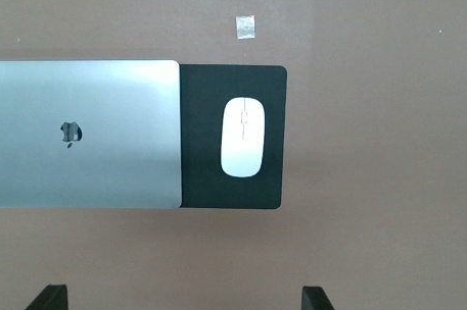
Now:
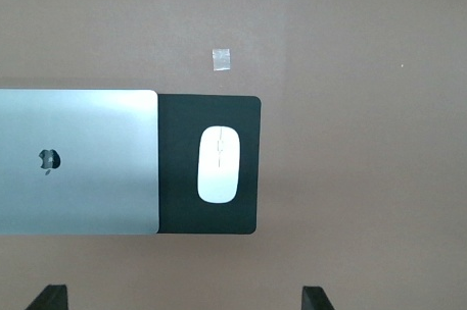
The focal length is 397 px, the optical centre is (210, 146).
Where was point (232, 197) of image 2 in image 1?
[256, 171]
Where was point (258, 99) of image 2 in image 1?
[283, 69]
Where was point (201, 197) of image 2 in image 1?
[225, 170]
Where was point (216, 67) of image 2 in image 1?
[240, 35]
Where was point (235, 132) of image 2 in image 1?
[260, 103]
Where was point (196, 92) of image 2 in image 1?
[219, 62]
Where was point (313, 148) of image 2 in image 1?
[341, 120]
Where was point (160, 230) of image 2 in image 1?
[183, 205]
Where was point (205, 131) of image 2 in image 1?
[229, 102]
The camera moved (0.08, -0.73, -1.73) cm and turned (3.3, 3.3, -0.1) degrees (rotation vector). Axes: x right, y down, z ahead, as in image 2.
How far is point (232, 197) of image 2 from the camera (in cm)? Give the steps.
In image 1: (256, 171)
Lens distortion: small
With the camera's turn undone = (256, 171) rotated by (-3.3, -3.3, 0.1) degrees = (233, 194)
Parallax in y = 194 - 197 = -3 px, too small to triangulate
Depth by eye ≈ 59.0 cm
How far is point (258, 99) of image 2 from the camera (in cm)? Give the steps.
In image 1: (283, 69)
Lens distortion: small
With the camera's turn undone = (283, 69) rotated by (-3.3, -3.3, 0.1) degrees = (259, 93)
Parallax in y = 93 - 99 = -6 px, too small to triangulate
Depth by eye ≈ 57.4 cm
